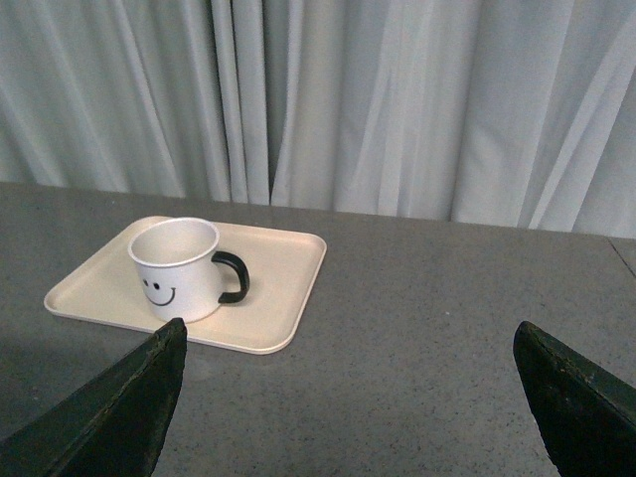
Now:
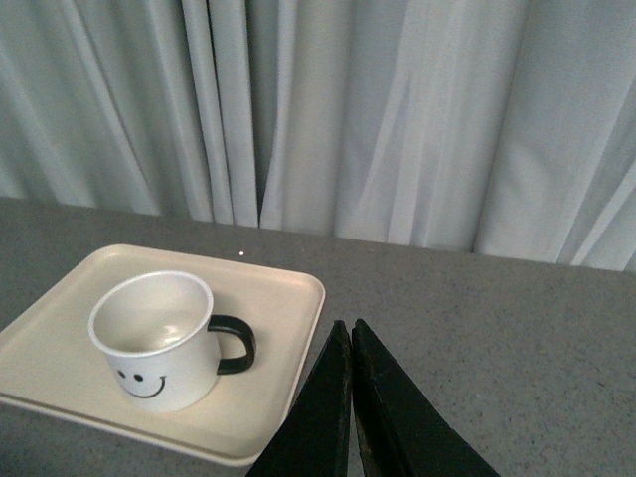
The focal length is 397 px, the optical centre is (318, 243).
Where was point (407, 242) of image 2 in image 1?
[394, 214]
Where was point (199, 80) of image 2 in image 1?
[224, 81]
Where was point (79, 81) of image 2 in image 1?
[125, 85]
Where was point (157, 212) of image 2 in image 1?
[183, 195]
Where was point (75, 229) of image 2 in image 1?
[114, 209]
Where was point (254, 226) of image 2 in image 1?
[266, 204]
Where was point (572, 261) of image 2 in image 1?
[529, 225]
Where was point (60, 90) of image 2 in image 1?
[106, 93]
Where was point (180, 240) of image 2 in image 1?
[204, 216]
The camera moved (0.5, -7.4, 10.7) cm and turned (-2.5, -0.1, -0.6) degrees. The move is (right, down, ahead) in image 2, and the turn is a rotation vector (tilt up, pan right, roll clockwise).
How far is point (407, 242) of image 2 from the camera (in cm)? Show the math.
Match in image 1: (394, 214)
Lens distortion: small
Without the rotation = (394, 214) rotated by (2.5, 0.1, 0.6) degrees = (395, 197)
Shift in y = 197 - 242 = -45 px
Pixels from centre = 197 - 243 = -46 px
Depth = (focal length × move down - pixels from centre × move ahead) / shift = (397 × (-7.4) - (-46) × 10.7) / (-45) = (-2937.8 - (-492.2)) / (-45) = -2445.6 / (-45) = 54.3 cm
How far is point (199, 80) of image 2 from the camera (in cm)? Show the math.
Match in image 1: (224, 81)
Lens distortion: small
Without the rotation = (224, 81) rotated by (2.5, 0.1, 0.6) degrees = (225, 59)
Shift in x = 225 - 199 = 26 px
Pixels from centre = 225 - 318 = -93 px
Depth = (focal length × move right - pixels from centre × move ahead) / shift = (397 × 0.5 - (-93) × 10.7) / 26 = (198.5 - (-995.1)) / 26 = 1193.6 / 26 = 45.9 cm
